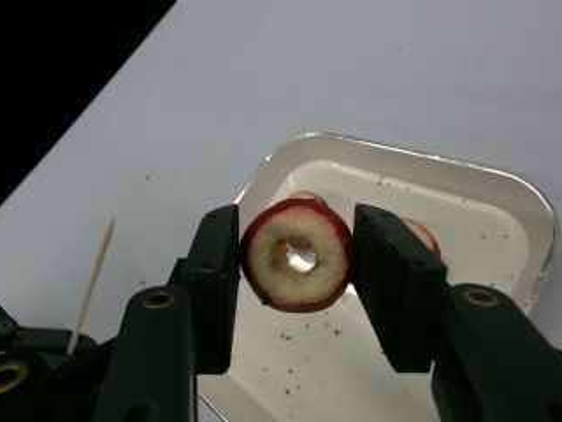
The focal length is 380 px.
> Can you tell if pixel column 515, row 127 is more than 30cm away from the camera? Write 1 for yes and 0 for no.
0
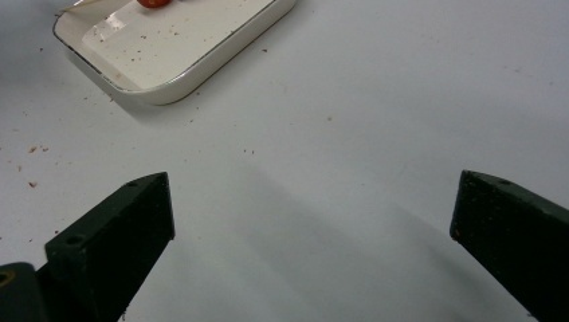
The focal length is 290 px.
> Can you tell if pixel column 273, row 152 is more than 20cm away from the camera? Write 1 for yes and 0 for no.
0
